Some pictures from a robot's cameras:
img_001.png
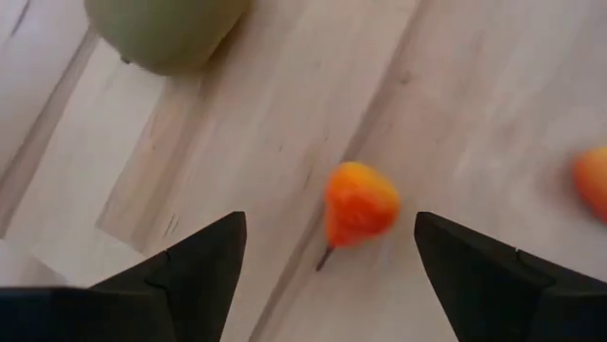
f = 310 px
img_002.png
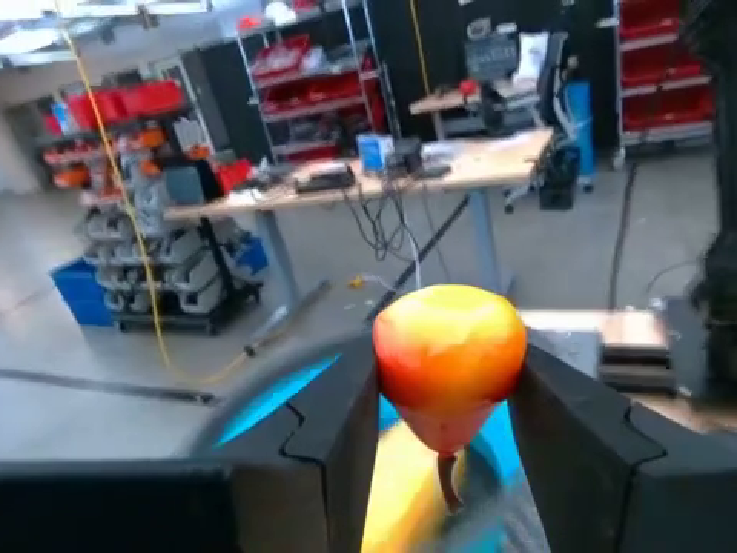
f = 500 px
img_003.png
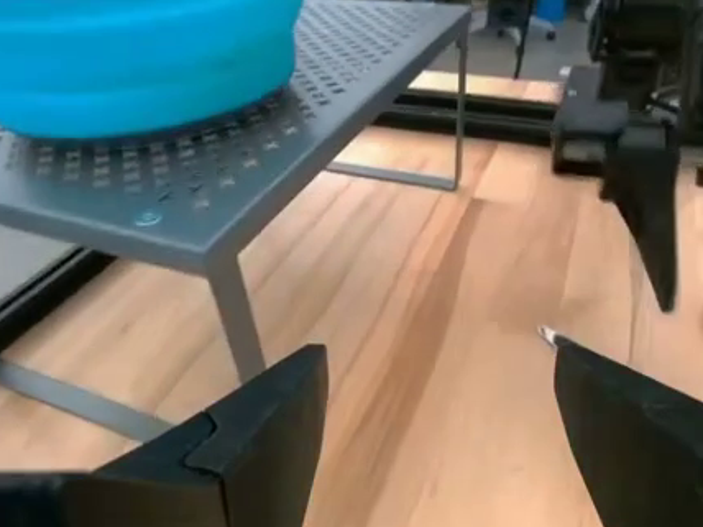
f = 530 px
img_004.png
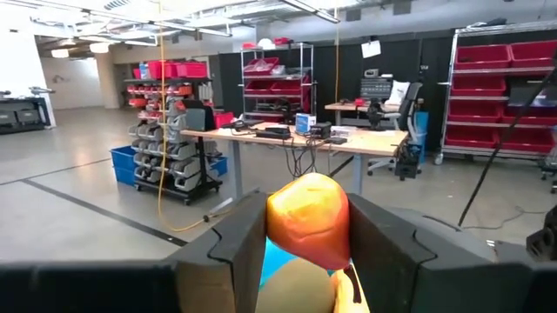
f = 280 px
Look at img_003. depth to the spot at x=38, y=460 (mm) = 295
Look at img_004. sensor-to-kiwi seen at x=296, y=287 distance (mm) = 211
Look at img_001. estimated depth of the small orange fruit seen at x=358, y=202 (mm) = 110
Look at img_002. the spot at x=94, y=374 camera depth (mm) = 2842
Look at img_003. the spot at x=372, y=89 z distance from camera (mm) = 272
